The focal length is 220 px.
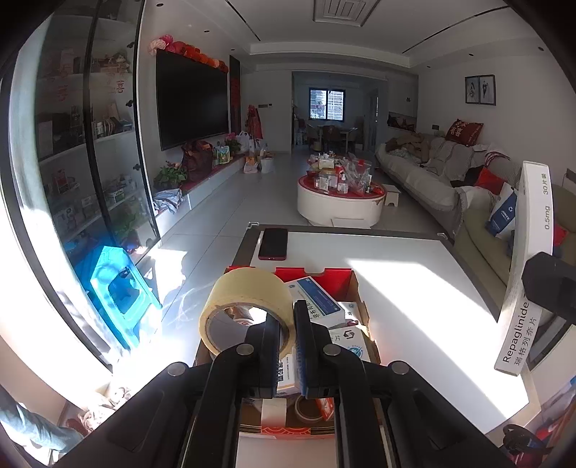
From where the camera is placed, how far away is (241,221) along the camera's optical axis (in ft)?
6.18

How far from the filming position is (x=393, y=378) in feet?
0.20

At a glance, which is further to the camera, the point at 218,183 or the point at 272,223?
the point at 218,183

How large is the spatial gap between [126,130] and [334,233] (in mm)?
1379

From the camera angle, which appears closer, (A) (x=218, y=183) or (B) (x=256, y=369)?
(B) (x=256, y=369)

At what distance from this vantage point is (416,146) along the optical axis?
2579 millimetres

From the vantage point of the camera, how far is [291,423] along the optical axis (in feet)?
0.73

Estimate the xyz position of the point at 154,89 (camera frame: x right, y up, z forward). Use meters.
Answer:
(-1.101, 1.359, 1.270)

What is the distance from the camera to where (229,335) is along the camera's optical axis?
11.9 centimetres

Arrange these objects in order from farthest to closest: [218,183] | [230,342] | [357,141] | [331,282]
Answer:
[357,141], [218,183], [331,282], [230,342]

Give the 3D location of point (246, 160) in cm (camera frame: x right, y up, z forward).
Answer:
(-60.0, 138.8, 325.7)

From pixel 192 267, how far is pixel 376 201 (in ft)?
4.50

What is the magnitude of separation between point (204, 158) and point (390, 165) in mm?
2383

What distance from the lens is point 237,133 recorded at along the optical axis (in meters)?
3.38

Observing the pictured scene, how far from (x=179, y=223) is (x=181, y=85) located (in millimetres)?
1399

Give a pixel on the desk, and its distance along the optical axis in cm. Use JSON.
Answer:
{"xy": [413, 288], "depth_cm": 46.1}

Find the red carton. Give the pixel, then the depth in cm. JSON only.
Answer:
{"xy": [338, 284], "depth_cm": 40.3}

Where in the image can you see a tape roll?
(245,305)

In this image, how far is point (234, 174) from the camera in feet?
9.92

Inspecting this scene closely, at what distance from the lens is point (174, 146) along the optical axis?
1705mm
